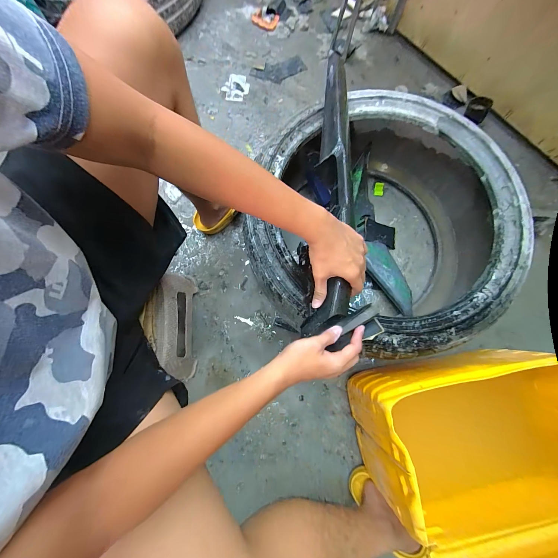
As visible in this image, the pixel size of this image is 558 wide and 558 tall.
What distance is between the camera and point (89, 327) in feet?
0.879

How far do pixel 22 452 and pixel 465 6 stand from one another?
4.307ft

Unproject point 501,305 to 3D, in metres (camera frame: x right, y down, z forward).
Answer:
(0.403, 0.048, 0.439)

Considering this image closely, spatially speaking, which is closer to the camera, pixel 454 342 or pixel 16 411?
pixel 16 411

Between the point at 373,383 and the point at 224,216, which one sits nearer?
the point at 373,383

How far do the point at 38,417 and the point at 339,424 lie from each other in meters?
0.584

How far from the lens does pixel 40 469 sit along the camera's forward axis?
0.186 meters

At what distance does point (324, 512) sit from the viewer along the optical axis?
423mm

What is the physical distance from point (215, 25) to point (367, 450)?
1381 mm

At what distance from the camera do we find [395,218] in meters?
0.733

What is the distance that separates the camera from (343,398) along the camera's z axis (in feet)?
2.013

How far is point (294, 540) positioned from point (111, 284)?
461 millimetres

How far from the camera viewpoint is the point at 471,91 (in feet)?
2.692

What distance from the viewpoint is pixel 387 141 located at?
67.7cm

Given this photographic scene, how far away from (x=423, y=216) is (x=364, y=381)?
522mm

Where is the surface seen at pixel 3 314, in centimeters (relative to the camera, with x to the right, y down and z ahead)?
(-21.6, 2.8, 18.9)

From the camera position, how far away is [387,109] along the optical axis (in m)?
0.542

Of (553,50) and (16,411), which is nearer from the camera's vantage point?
(16,411)

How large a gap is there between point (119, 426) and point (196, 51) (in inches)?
43.71

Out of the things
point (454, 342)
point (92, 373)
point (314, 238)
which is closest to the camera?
point (92, 373)

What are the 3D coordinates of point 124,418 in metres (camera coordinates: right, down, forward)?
(-0.200, 0.182, 0.315)

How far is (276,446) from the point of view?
584mm

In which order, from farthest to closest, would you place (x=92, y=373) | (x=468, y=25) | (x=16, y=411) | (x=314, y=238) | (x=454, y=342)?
(x=468, y=25) > (x=454, y=342) > (x=314, y=238) > (x=92, y=373) > (x=16, y=411)
